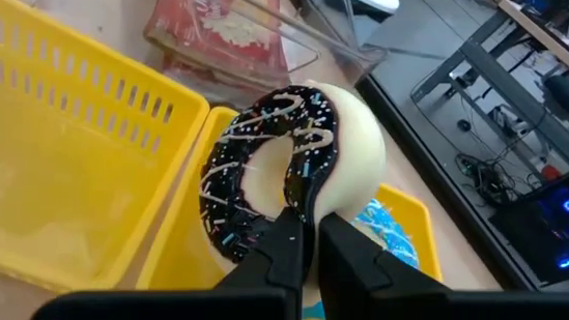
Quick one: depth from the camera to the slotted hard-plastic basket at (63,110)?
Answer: Around 18.8 centimeters.
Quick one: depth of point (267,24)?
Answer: Around 29.0 centimeters.
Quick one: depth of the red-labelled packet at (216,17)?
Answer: Around 26.1 centimeters.
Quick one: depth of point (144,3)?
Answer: Around 25.4 centimeters.
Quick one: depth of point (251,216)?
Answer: Around 11.4 centimeters.
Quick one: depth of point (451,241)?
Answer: Around 31.3 centimeters.
